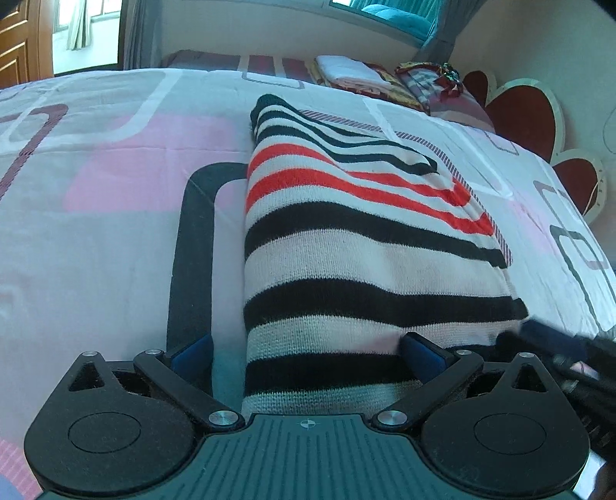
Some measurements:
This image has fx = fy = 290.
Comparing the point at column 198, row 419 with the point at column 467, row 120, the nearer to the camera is the point at column 198, row 419.
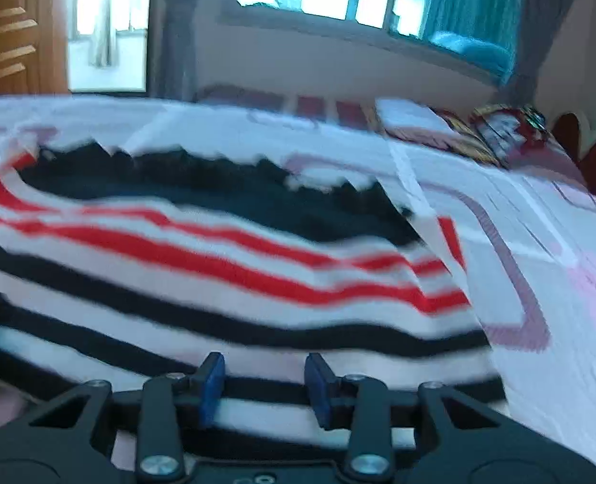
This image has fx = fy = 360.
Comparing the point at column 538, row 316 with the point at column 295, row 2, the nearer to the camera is the point at column 538, row 316.
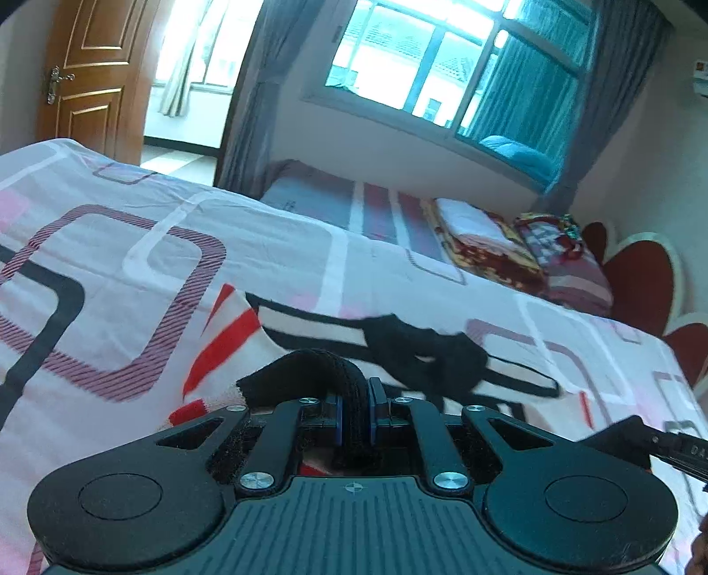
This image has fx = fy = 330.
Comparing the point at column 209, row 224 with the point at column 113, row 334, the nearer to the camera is the point at column 113, row 334.
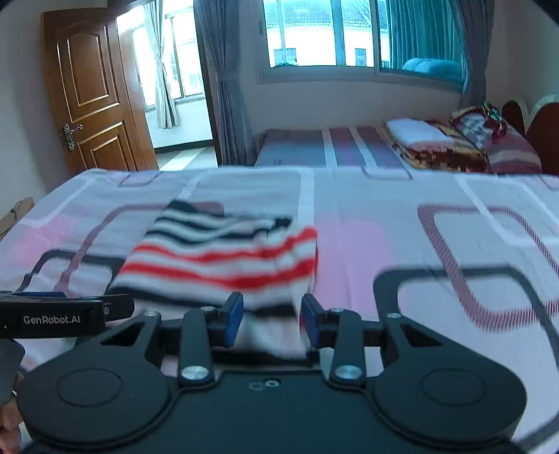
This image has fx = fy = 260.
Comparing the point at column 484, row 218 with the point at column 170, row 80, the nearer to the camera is the point at column 484, row 218.
